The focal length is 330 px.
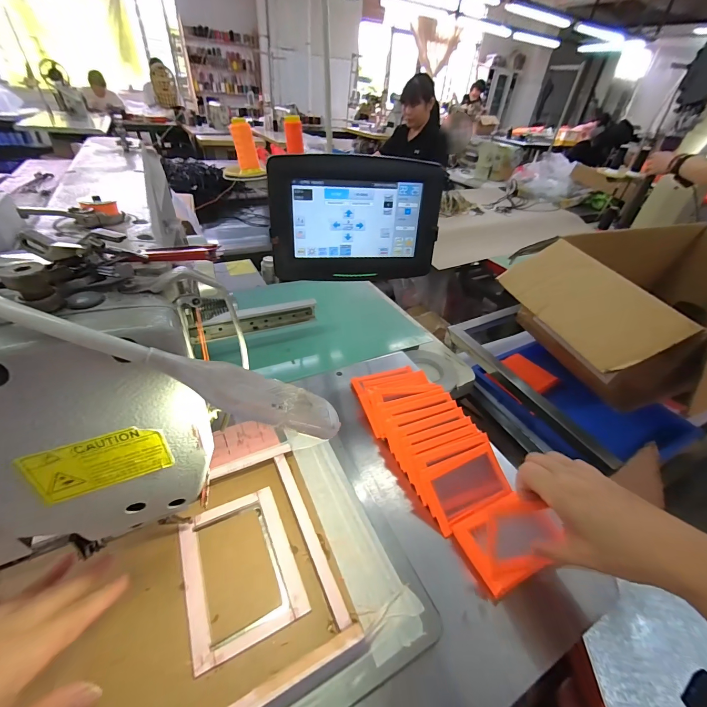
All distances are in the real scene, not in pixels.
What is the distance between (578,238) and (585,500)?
104.9cm

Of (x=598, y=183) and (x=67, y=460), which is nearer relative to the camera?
(x=67, y=460)

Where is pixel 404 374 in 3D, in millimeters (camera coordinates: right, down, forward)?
(81, 33, 517)

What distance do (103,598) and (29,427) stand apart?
172mm

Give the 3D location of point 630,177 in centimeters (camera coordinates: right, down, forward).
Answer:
(126.2, -80.4, 149.2)

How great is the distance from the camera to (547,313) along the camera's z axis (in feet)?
1.930

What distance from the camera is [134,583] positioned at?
0.279 m

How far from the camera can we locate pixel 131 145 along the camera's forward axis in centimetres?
50.0

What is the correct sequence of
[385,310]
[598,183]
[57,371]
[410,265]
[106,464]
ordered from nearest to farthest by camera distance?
[57,371], [106,464], [410,265], [385,310], [598,183]

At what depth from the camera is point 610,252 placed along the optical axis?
1.000 metres

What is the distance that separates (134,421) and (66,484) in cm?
4.9

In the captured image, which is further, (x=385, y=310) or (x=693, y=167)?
(x=693, y=167)

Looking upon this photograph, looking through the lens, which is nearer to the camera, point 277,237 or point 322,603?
point 322,603

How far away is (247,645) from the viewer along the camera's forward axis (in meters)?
0.263

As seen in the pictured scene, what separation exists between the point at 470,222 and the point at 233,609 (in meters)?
1.526

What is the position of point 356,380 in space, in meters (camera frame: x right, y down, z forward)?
(0.005, 0.042, 0.502)

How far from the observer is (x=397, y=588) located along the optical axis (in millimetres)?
299

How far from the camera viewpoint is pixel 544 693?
0.438 metres

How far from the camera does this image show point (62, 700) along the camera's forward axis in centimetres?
19.1

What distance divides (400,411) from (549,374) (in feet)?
1.616

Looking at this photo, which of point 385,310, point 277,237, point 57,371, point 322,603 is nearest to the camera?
point 57,371

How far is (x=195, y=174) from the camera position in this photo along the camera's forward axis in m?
1.298

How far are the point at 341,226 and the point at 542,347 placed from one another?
2.003 feet
